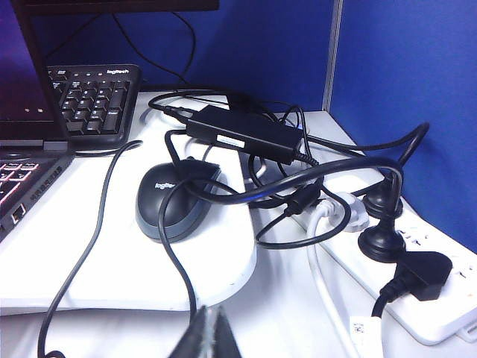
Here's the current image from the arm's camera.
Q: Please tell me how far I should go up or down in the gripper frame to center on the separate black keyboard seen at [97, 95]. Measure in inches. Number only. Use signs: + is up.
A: -2.1
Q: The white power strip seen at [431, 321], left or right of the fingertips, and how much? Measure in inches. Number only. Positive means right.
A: 5.3
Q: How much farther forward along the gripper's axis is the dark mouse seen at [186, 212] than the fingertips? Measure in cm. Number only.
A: 13.8
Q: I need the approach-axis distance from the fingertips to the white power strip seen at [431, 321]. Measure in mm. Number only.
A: 87
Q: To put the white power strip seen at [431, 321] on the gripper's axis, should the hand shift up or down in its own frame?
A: down
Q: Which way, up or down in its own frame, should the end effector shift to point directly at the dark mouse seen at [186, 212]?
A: down
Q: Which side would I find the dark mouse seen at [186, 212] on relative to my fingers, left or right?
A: left
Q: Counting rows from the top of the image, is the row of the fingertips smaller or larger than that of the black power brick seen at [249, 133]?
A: Larger
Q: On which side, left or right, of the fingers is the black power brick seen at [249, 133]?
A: right
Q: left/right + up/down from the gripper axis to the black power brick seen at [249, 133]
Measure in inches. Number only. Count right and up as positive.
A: 0.4, -3.0
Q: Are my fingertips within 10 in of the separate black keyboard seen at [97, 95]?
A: No
